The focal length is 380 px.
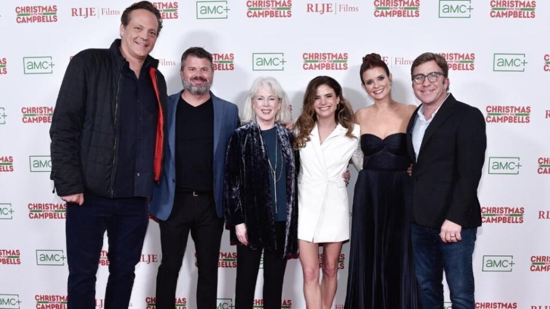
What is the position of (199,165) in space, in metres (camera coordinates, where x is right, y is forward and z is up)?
(-0.44, 2.21, -0.06)

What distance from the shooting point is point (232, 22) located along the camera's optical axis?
288 cm

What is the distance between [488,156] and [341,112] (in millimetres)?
1384

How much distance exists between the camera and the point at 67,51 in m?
2.98

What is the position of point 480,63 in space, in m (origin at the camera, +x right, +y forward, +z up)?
(1.53, 2.85, 0.68)

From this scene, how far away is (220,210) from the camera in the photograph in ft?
7.31

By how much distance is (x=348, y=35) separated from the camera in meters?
2.86

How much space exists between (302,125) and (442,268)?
1.09 meters

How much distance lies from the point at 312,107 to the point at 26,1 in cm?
241

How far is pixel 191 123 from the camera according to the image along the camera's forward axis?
2.24 meters

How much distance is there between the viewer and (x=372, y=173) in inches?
89.0

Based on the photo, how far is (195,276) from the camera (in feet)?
9.94

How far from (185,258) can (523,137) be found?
2.77m

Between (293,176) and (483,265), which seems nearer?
(293,176)

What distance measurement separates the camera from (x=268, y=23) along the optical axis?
2875mm

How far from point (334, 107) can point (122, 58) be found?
47.3 inches

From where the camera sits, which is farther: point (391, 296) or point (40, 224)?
point (40, 224)

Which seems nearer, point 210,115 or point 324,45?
point 210,115

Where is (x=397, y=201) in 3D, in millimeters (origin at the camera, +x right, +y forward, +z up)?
(718, 2230, -273)

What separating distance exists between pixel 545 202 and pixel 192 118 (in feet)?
8.80

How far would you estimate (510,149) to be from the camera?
9.50 feet
